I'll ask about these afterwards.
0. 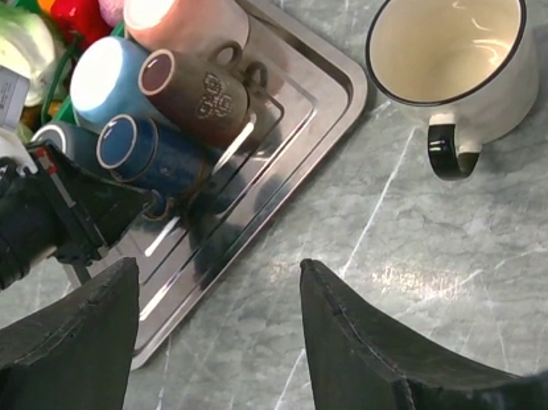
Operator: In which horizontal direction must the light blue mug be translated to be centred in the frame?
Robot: right
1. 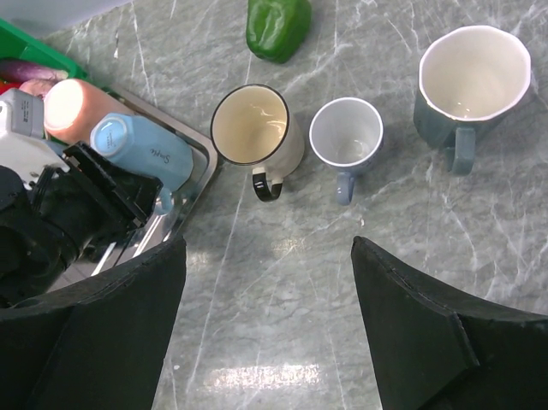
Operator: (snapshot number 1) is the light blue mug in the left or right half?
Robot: left
